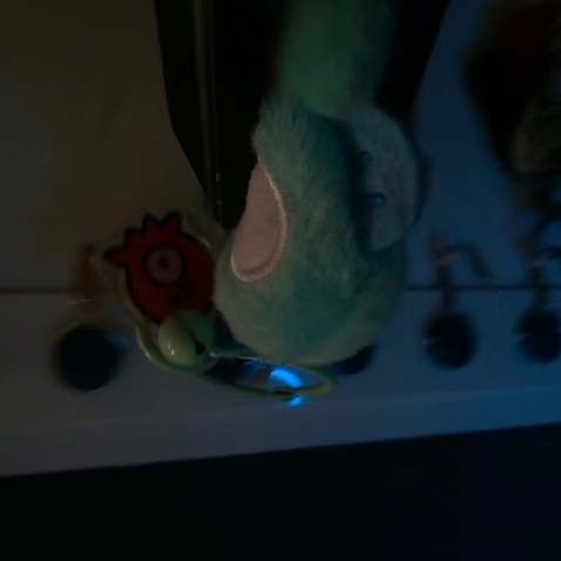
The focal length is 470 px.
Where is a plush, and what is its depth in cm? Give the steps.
Location: (311, 275)
Endpoints: (257, 160), (418, 205)
Span in pixels = √((418 - 257)² + (205 - 160)²) = 167 px
Actual span ≈ 2.3 cm
Depth = focal length · actual span / span in pixels = 470 · 2.3 / 167 = 6.5 cm
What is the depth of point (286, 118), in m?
0.062
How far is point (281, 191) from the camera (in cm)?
6.3
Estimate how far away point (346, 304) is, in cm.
6.7
